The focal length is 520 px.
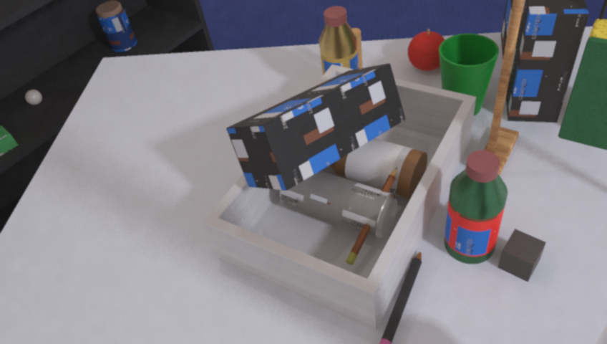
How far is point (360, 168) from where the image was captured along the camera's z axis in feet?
2.04

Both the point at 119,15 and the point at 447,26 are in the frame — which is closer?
the point at 119,15

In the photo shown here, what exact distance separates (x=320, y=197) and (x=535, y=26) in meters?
0.32

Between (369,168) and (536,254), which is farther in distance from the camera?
(369,168)

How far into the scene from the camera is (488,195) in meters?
0.50

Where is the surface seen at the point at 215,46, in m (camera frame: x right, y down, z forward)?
(-0.345, -0.491, 2.051)

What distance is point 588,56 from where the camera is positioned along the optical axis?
446 millimetres

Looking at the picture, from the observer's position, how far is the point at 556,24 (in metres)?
0.59

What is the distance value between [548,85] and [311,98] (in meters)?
0.32

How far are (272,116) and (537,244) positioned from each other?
302 mm

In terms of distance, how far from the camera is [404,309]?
1.761ft

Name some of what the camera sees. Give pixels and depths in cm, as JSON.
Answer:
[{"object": "bottle", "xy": [475, 209], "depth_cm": 50.3}, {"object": "box", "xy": [316, 127], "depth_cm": 53.4}, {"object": "pencil", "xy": [401, 300], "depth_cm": 53.9}]

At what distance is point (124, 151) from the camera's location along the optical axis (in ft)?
2.53

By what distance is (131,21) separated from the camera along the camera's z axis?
1.65m

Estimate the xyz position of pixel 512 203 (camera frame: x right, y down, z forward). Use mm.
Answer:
(247, 37, 617)

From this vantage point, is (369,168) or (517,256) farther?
(369,168)

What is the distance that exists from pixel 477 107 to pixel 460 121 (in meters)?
0.12

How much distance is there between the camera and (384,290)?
51.1 cm
